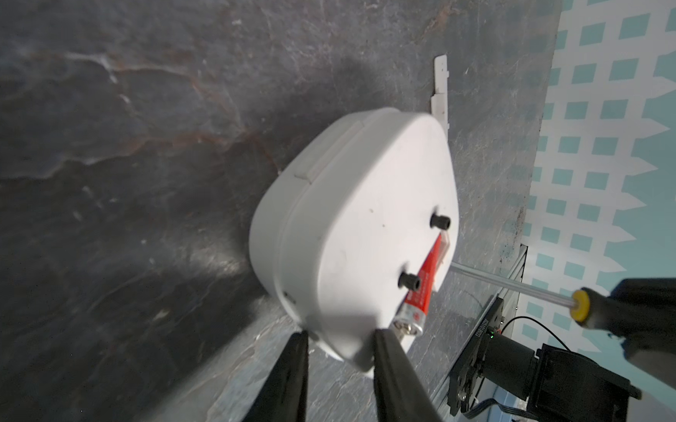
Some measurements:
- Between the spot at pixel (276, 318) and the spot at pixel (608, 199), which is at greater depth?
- The spot at pixel (608, 199)
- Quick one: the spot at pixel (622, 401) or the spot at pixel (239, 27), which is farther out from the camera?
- The spot at pixel (622, 401)
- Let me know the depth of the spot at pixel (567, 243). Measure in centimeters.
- 54.6 cm
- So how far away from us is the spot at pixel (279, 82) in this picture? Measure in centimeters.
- 9.1 cm
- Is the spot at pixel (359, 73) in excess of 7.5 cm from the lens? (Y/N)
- Y
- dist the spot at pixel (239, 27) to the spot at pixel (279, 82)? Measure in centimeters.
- 1.9 cm
